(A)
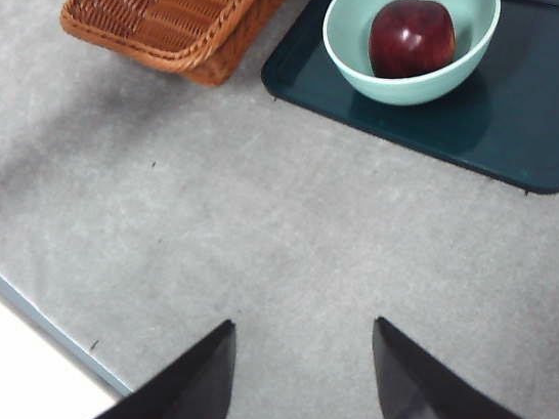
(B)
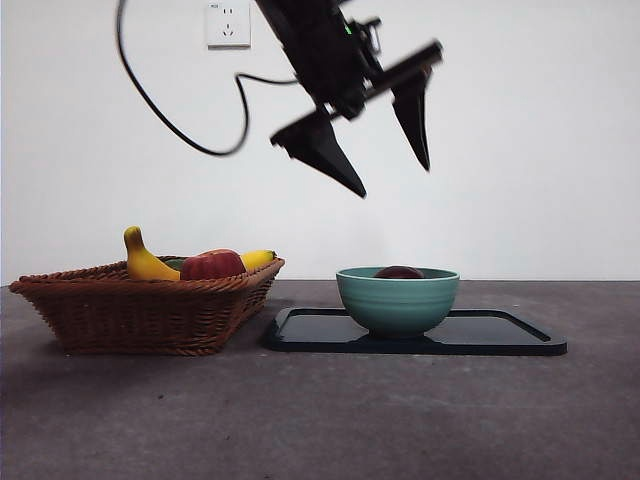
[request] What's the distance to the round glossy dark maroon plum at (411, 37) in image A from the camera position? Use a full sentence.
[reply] The distance between the lens and the round glossy dark maroon plum at (411, 37) in image A is 31.4 cm.
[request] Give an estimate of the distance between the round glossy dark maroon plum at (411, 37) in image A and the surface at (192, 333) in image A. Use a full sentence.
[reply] The Euclidean distance from the round glossy dark maroon plum at (411, 37) in image A to the surface at (192, 333) in image A measures 25.7 cm.
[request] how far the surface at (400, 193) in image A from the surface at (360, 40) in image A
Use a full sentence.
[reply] The straight-line distance between the surface at (400, 193) in image A and the surface at (360, 40) in image A is 13.2 cm.
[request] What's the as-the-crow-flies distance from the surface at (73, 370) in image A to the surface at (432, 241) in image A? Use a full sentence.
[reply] Going straight from the surface at (73, 370) in image A to the surface at (432, 241) in image A covers 28.2 cm.
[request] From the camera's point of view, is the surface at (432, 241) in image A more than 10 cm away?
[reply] yes
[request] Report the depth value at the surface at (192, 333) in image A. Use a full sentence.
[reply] Relative to the camera, the surface at (192, 333) in image A sits at a depth of 33.5 cm.
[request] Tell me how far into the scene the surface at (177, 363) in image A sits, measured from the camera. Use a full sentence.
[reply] From where the picture was taken, the surface at (177, 363) in image A is about 9.7 cm away.
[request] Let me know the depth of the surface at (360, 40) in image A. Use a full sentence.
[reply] The range from the camera to the surface at (360, 40) in image A is 37.3 cm.
